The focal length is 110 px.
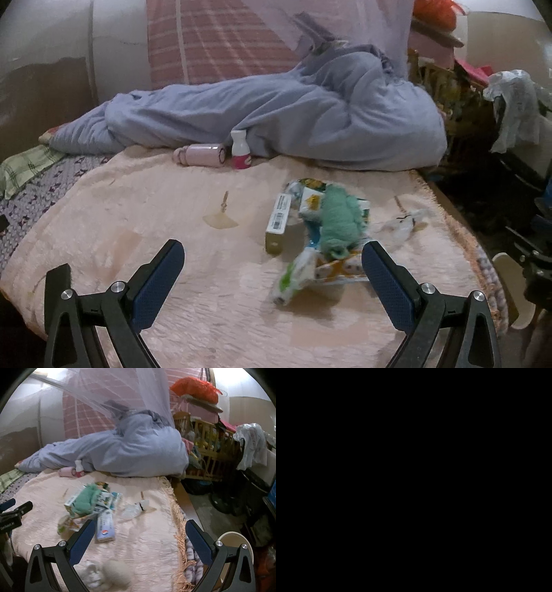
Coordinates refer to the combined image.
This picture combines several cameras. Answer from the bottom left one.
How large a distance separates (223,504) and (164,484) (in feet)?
3.294

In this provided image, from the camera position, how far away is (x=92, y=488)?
31.0 centimetres

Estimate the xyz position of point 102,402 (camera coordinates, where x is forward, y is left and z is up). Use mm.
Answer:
(408, 197, 476)

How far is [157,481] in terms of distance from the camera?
0.426 m

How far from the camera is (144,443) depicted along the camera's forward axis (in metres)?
0.392

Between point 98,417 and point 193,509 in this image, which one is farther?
point 98,417

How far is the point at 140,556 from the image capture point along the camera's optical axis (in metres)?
0.202

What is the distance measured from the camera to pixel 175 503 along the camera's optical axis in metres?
0.335

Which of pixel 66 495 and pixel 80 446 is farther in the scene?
pixel 80 446

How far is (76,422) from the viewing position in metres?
1.150

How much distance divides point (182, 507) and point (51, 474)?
82.2cm

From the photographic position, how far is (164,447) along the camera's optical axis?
37.8cm

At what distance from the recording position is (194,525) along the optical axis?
0.283 ft

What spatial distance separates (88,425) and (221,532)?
205.4 centimetres

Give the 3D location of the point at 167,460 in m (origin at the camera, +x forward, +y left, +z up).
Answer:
(0.387, -0.112, 0.112)

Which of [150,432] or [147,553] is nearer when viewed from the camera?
[147,553]

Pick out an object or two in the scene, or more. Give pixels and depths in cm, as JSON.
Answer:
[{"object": "green cloth", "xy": [85, 499], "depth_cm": 27.4}]

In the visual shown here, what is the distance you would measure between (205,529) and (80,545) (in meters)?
0.945
